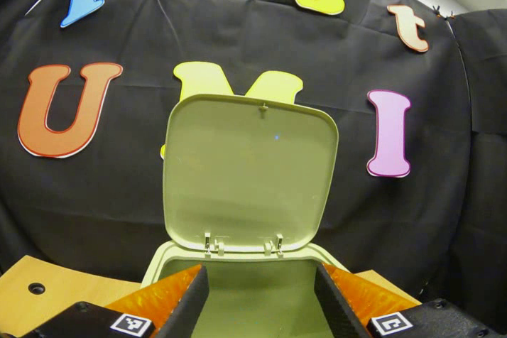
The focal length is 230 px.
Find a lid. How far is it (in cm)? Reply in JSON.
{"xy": [251, 146], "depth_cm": 22.0}
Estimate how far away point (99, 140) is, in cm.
42.8
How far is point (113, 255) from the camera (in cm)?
45.4
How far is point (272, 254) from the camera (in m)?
0.260
